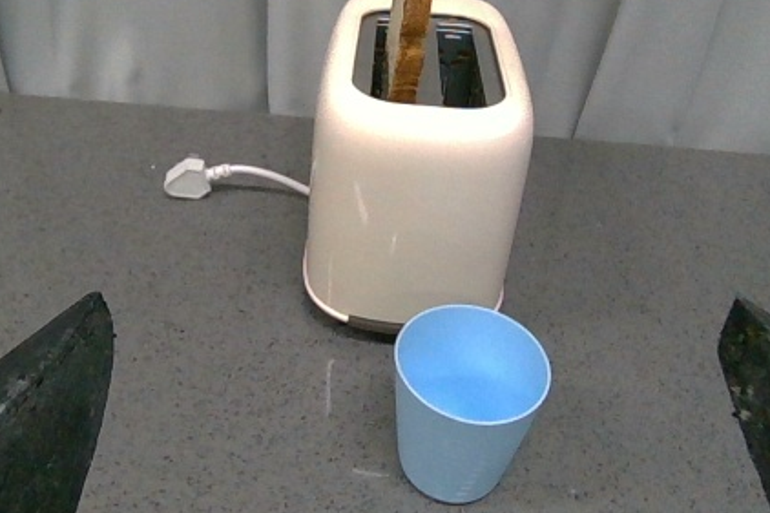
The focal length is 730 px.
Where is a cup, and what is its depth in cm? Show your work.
Location: (473, 369)
Endpoints: (472, 307), (472, 501)
Size in the image = 501 - 307 = 194 px
Physical size ~ 10.0 cm
Distance = focal length * physical size / size in the image = 730 * 10.0 / 194 = 37.6 cm
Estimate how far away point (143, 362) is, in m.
0.456
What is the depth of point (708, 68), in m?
0.676
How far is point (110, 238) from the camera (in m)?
0.559
